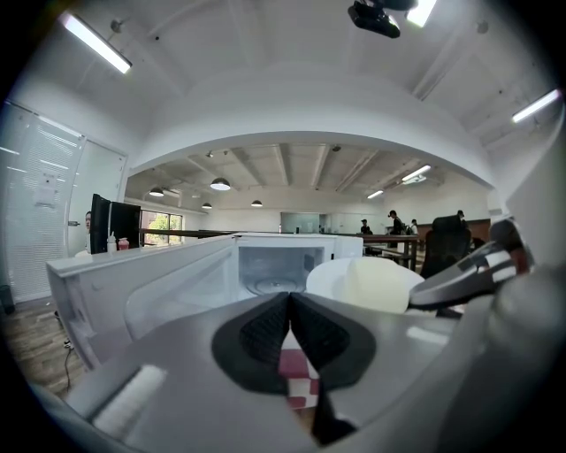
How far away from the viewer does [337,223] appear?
14.044 feet

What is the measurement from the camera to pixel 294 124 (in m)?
1.286

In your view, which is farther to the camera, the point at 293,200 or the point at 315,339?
the point at 293,200

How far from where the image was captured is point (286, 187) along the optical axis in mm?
4318

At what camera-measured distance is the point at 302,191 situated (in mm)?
4308

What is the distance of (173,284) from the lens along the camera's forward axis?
0.100 meters

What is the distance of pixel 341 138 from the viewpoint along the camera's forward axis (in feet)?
4.382

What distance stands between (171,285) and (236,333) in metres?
0.095

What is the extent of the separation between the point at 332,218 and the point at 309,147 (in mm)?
2348

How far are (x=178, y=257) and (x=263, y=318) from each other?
0.105 metres

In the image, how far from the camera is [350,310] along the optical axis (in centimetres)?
6.8

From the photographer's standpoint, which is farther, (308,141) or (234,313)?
(308,141)

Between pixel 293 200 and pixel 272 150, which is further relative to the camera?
pixel 293 200

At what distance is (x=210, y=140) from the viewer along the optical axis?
1.387m

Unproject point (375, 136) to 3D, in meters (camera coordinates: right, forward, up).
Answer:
(1.056, 1.218, 1.053)

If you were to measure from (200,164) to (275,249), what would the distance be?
397.8 cm

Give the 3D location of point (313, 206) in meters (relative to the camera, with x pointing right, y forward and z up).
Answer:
(0.927, 4.316, 0.646)

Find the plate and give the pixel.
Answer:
[327,276]
